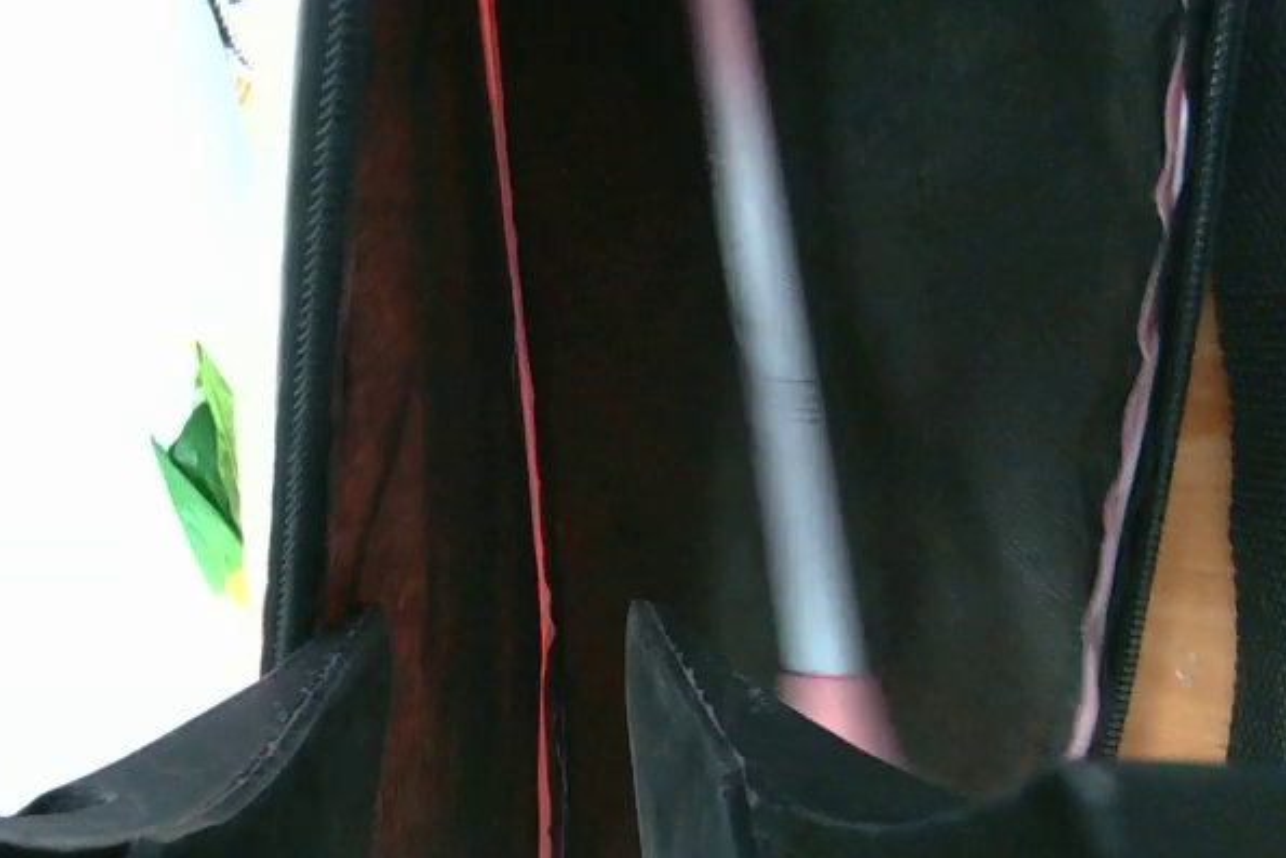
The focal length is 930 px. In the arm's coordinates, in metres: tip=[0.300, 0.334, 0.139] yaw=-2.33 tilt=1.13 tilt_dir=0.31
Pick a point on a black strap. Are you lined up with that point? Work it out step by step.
Black strap: pixel (1284, 163)
Spot straight below the gripper: (864, 509)
Gap right in the picture ≈ 0.040 m
Gap up in the picture ≈ 0.067 m
Picture right, in the arm's axes = (cos(yaw), sin(yaw)) = (cos(-2.33), sin(-2.33)) = (-0.688, -0.725)
Picture up, in the arm's axes = (-sin(yaw), cos(yaw)) = (0.725, -0.688)
Move = gap right × picture right + gap up × picture up = 0.040 × (-0.688, -0.725) + 0.067 × (0.725, -0.688) = (0.021, -0.075) m
Goal = tip + move = (0.300, 0.334) + (0.021, -0.075) = (0.321, 0.259) m
Distance to move = √(0.021² + (-0.075)²) = 0.078 m
Lined up (within 0.02 m)? 0.078 ≥ 0.02, so no
